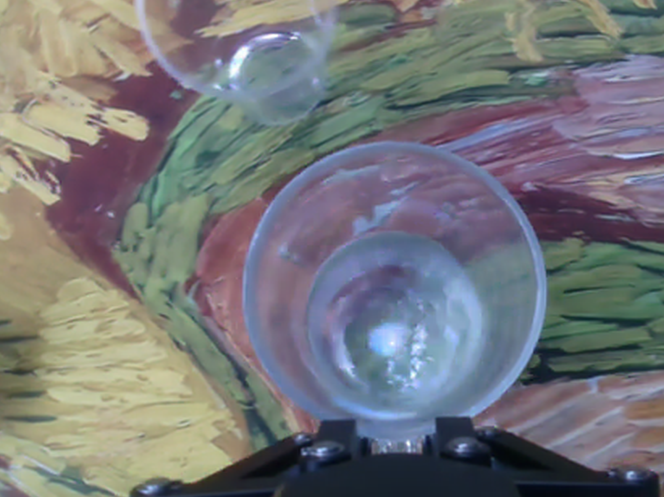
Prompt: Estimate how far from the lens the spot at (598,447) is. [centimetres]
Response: 34.2 centimetres.

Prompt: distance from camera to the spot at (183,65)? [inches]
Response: 14.7 inches.

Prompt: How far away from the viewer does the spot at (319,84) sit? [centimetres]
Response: 35.0 centimetres.

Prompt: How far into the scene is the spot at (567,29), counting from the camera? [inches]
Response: 14.2 inches.

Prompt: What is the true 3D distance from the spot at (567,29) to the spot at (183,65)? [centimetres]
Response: 19.6 centimetres.

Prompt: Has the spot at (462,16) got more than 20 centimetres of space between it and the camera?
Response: Yes.

